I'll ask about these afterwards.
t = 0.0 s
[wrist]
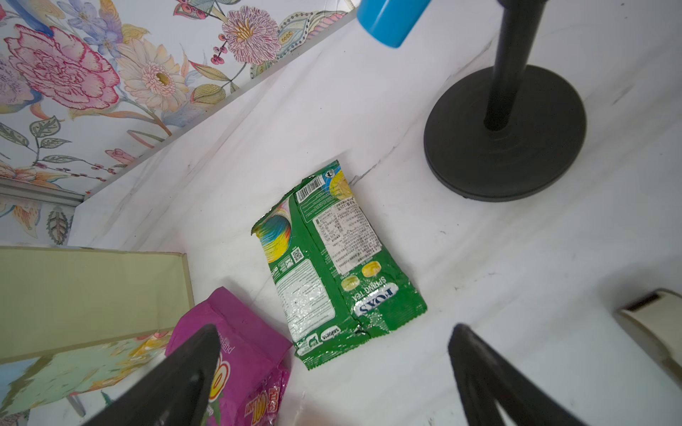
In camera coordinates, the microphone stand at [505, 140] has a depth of 0.190 m.
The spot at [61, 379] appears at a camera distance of 0.272 m.
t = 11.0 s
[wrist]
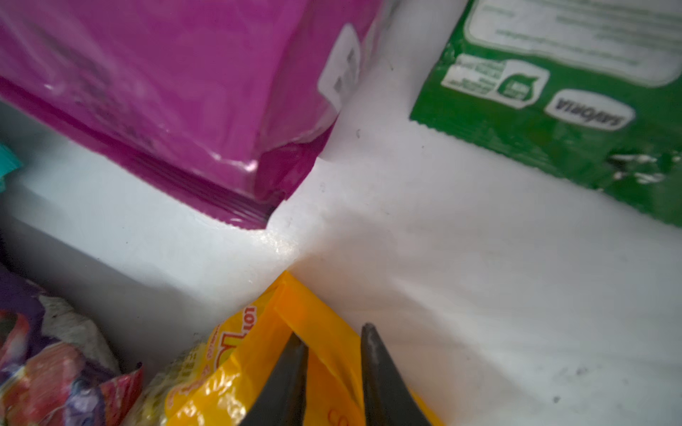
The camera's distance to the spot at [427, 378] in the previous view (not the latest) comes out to 0.193 m.
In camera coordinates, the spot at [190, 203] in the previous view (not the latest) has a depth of 0.407 m.
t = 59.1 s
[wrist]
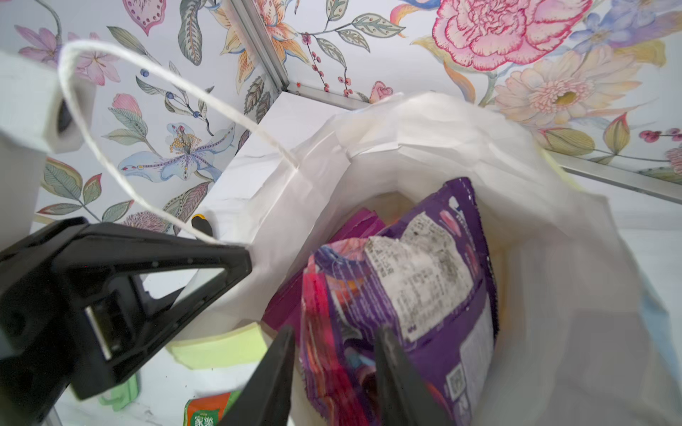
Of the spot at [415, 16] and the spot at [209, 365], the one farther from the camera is the spot at [415, 16].
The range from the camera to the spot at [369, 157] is 0.192 m.
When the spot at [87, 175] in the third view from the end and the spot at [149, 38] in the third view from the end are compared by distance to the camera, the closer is the spot at [149, 38] in the third view from the end.
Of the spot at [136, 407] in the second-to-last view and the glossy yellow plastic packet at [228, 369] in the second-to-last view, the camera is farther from the spot at [136, 407] in the second-to-last view.
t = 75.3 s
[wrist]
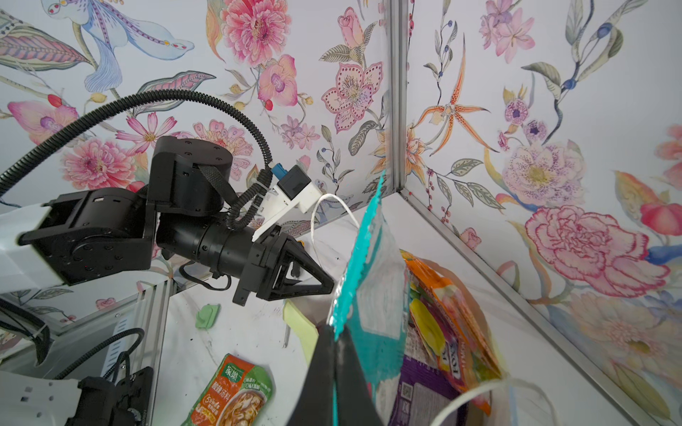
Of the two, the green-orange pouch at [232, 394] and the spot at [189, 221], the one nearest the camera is the spot at [189, 221].
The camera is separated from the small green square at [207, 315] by 0.565 m.
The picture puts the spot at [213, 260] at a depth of 0.262 m.
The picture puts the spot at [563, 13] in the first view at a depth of 0.207 m.
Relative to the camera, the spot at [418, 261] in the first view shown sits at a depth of 0.217 m.
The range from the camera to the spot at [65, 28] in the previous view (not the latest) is 0.313 m.
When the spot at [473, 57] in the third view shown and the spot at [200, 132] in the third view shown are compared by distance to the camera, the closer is the spot at [473, 57] in the third view shown.
